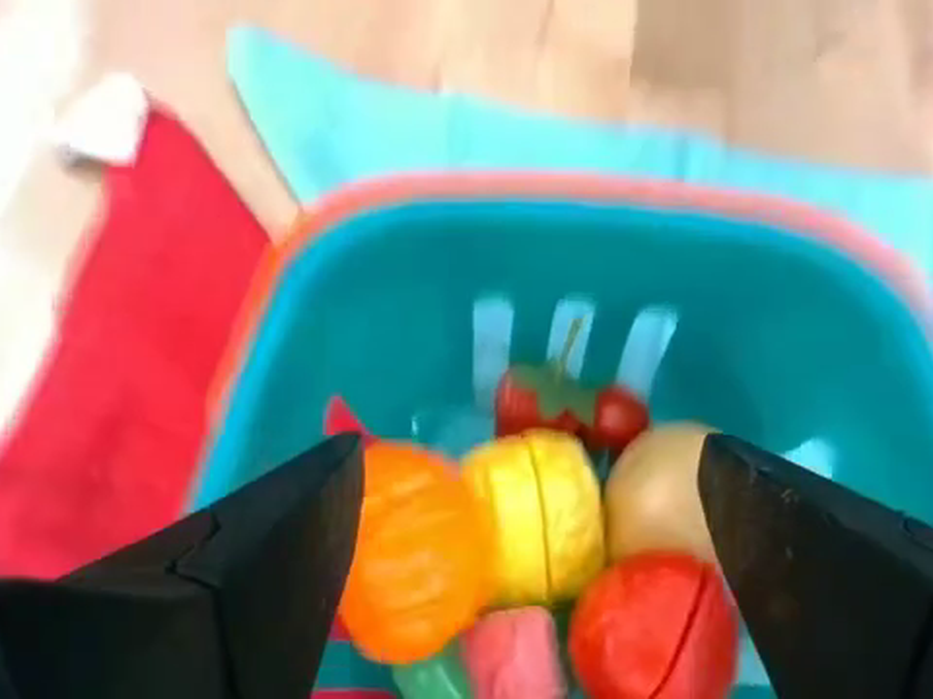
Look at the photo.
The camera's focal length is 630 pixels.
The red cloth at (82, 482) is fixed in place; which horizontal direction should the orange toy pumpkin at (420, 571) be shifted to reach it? left
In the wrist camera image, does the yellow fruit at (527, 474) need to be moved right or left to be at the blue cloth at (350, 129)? left
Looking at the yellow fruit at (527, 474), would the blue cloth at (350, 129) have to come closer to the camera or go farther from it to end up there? closer
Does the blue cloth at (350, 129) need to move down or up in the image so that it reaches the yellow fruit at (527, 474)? down
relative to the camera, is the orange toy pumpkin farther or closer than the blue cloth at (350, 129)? closer
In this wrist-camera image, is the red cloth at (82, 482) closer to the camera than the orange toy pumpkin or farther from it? farther
